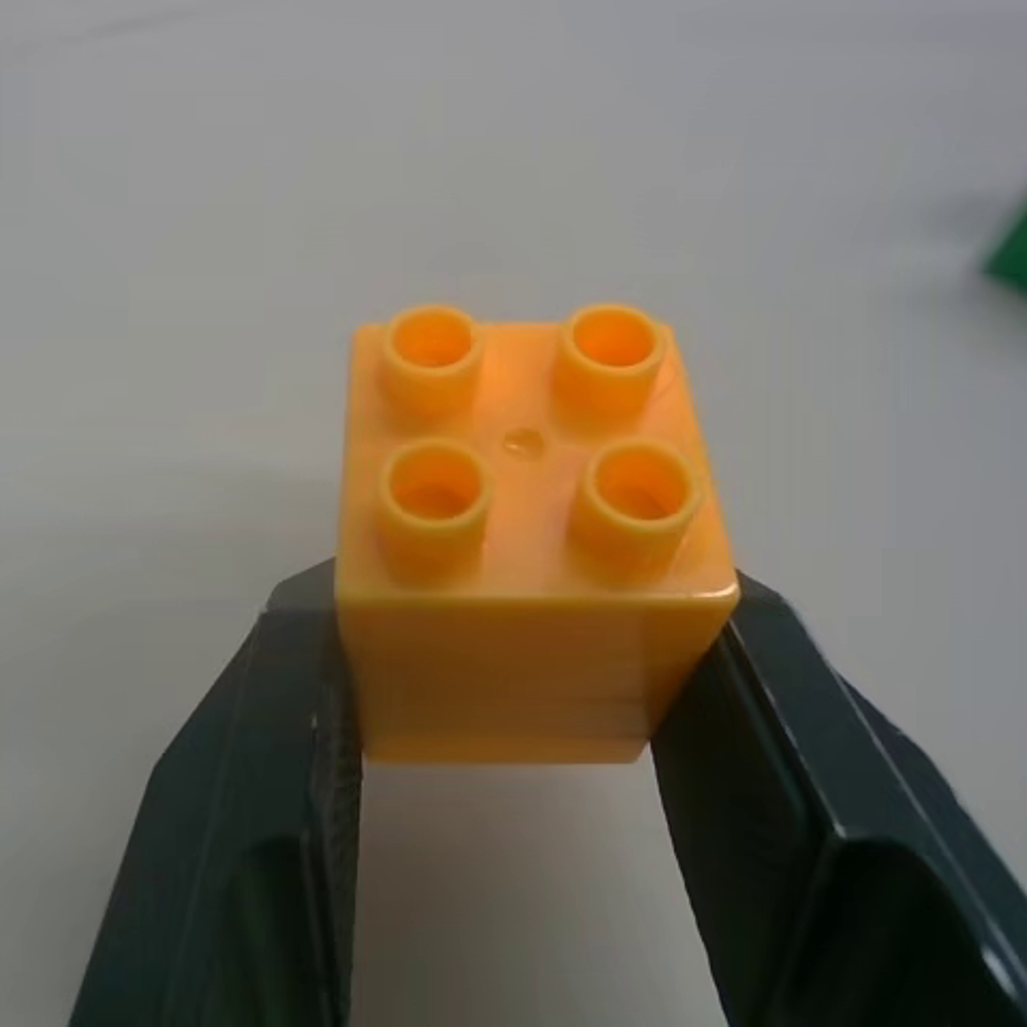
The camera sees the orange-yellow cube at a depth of 7.0 cm.
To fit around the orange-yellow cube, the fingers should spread 3.3 cm.
